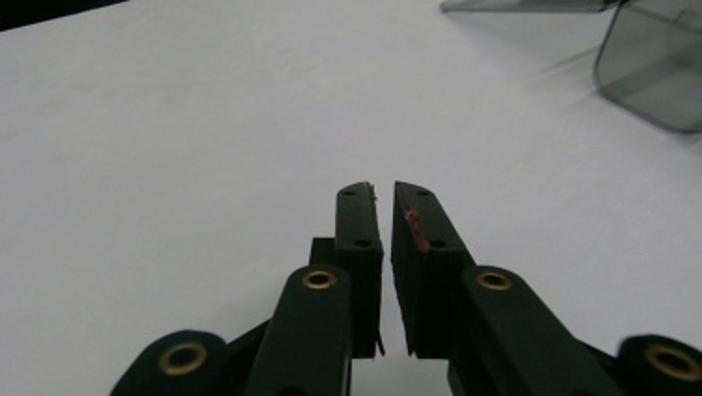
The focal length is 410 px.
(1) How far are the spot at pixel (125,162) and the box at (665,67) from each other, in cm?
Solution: 25.7 cm
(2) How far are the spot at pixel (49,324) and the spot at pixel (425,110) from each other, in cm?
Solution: 18.8 cm
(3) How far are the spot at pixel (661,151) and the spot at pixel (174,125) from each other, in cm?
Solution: 24.0 cm
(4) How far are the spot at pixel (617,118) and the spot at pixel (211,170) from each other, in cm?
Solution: 20.1 cm
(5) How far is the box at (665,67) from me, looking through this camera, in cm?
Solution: 18.1 cm
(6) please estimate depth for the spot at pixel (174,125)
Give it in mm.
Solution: 217 mm
